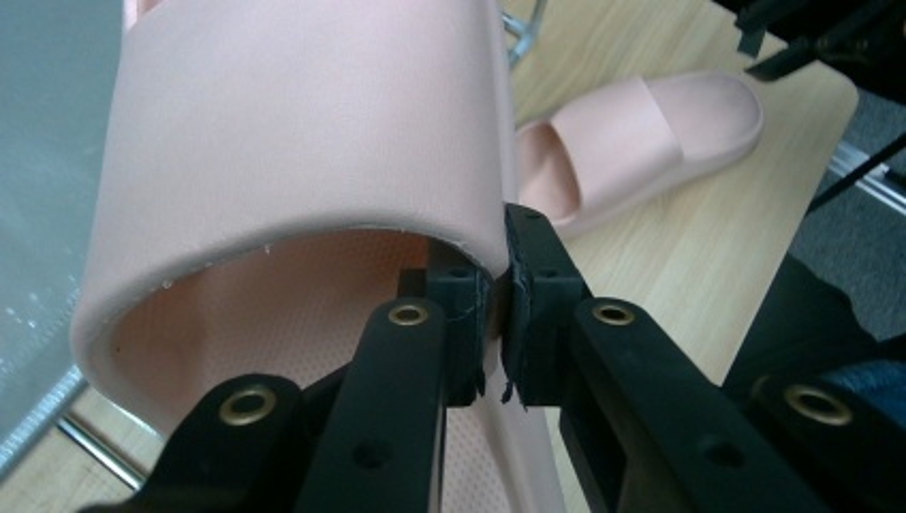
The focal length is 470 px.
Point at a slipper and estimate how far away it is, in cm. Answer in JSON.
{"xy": [644, 135], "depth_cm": 32.8}
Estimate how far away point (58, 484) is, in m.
0.31
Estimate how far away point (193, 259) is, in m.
0.09
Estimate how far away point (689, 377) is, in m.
0.06
